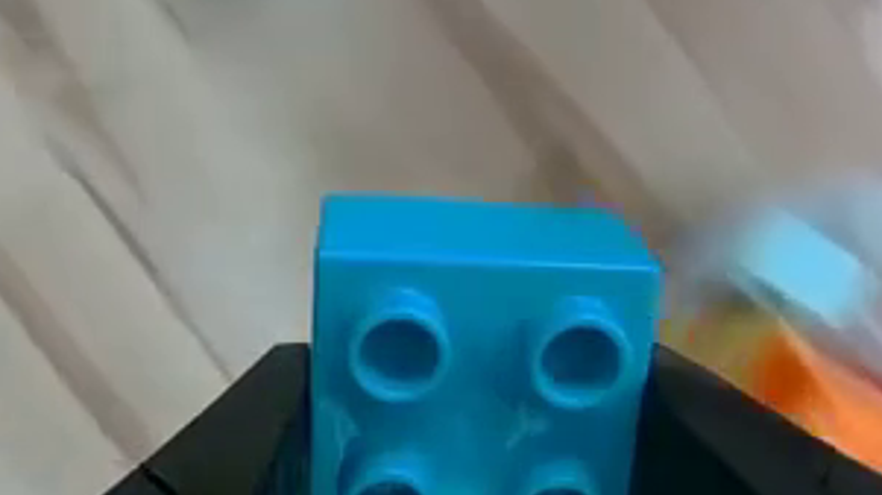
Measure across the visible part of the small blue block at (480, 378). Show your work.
True span ≈ 3.1 cm
Opposite edges: (312, 370), (642, 387)
Apparent span = sqrt((642 - 312)^2 + (387 - 370)^2) = 330 px
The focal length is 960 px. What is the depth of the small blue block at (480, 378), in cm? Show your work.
Distance = focal length * true span / apparent span = 960 * 3.1 / 330 = 9.0 cm
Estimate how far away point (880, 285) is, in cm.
29.6
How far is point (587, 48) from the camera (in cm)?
29.3
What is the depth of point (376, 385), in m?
0.087
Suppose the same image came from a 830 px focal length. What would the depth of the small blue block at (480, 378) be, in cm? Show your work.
Distance = focal length * true span / apparent span = 830 * 3.1 / 330 = 7.8 cm
